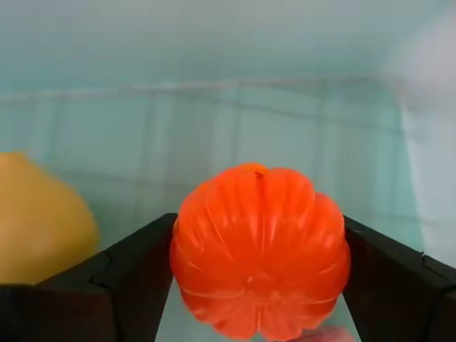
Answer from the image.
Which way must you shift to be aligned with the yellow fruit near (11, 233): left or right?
left
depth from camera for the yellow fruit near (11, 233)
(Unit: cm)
8.2
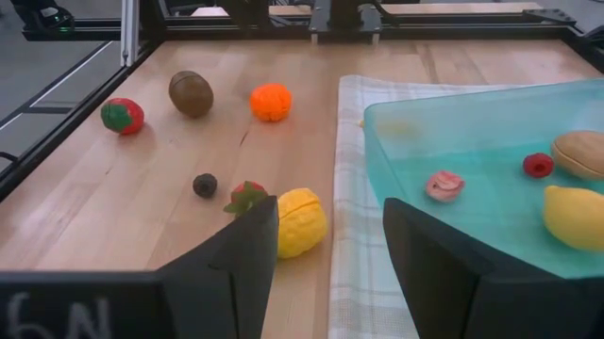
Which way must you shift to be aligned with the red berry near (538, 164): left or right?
right
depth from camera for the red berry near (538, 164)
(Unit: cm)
28.6
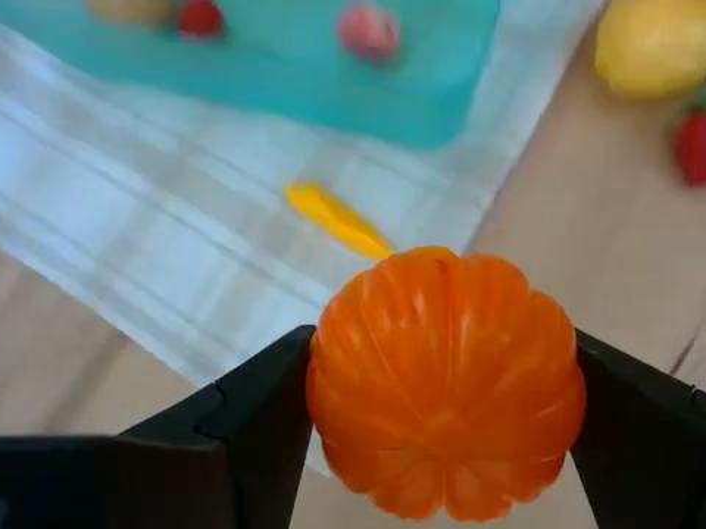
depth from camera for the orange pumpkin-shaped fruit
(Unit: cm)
7.0
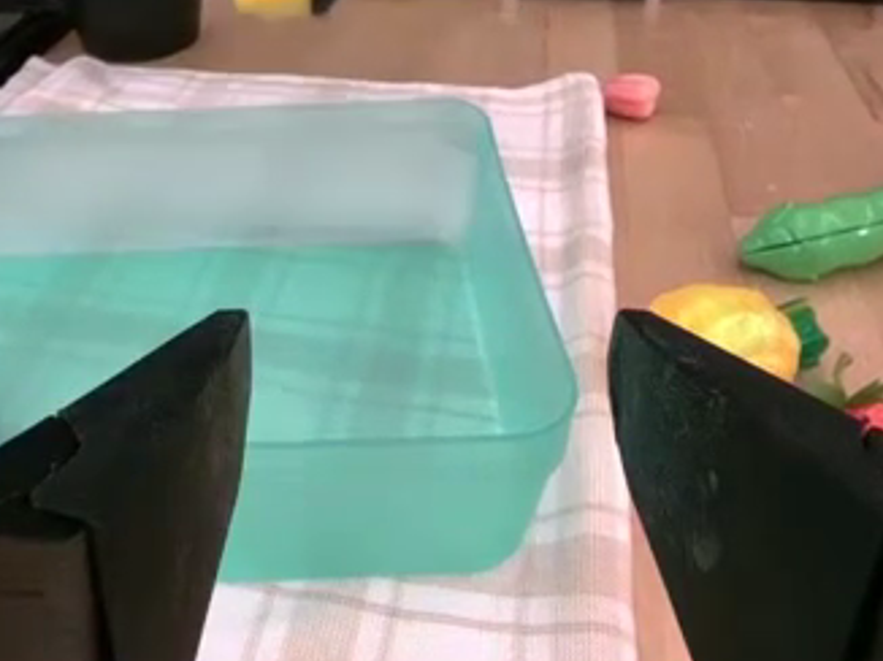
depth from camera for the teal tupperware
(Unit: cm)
39.9
